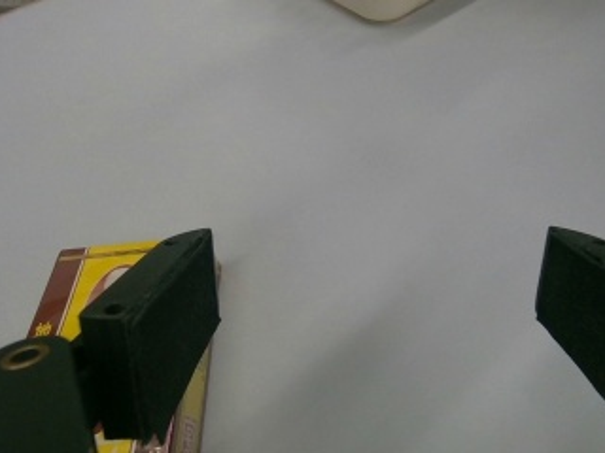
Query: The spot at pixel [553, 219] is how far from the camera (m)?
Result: 0.170
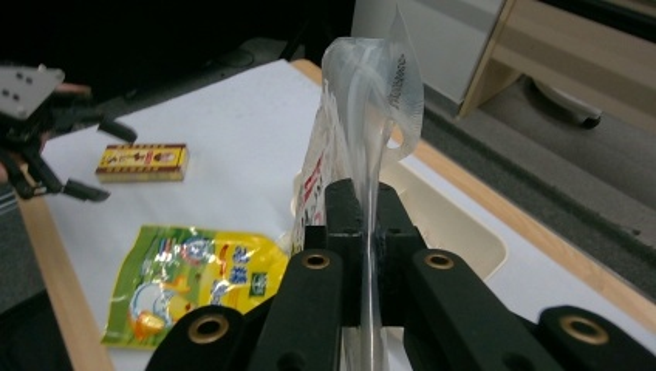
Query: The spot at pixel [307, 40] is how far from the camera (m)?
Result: 1.681
